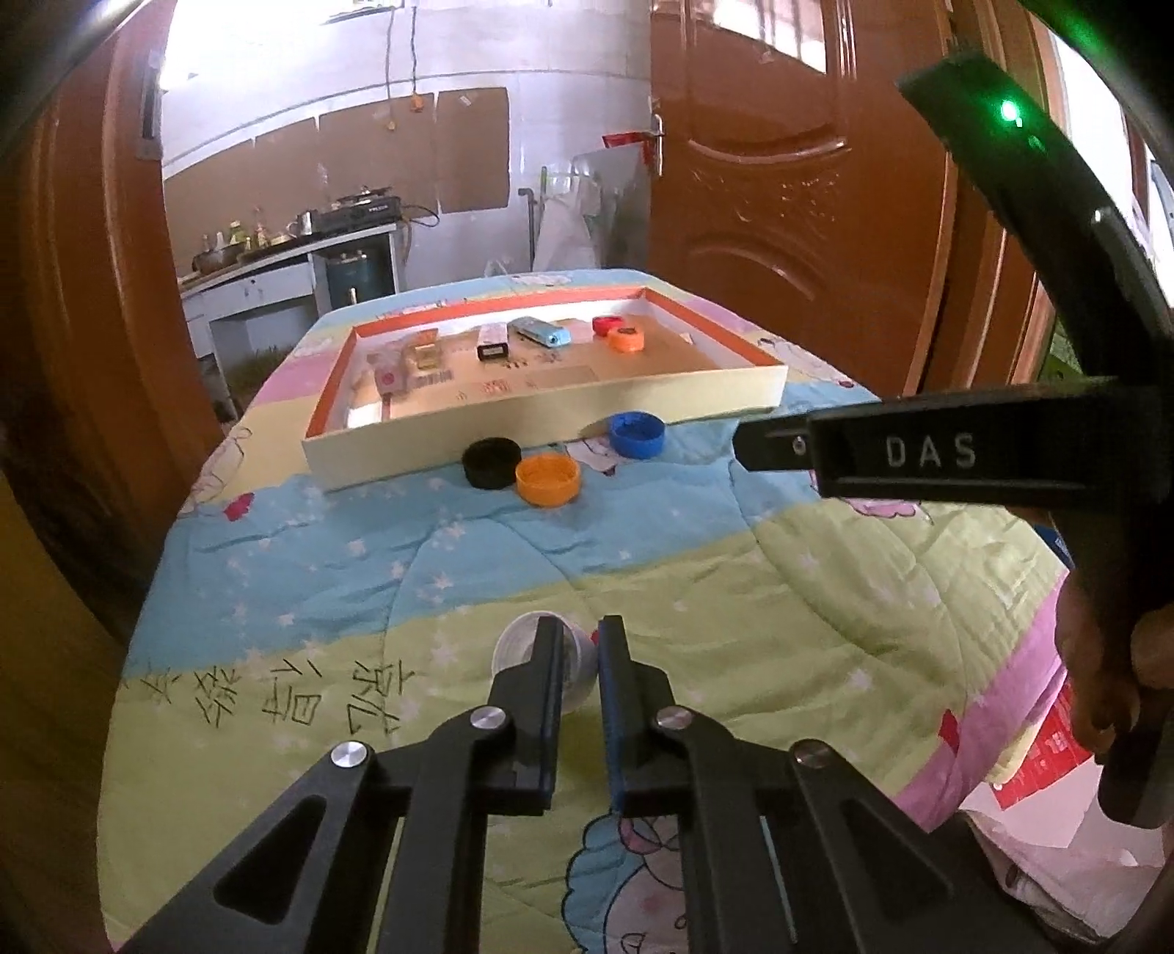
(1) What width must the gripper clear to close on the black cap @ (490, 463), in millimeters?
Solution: Approx. 29mm.
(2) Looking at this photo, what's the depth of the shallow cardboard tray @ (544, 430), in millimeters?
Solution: Approx. 245mm.
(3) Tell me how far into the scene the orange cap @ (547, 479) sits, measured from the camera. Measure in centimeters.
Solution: Approx. 21.7cm.
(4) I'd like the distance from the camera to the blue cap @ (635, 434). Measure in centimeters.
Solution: Approx. 25.5cm.
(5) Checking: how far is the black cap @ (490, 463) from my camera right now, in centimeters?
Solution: Approx. 22.5cm.
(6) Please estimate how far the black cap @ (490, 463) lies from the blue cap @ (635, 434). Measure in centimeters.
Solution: Approx. 8.5cm.
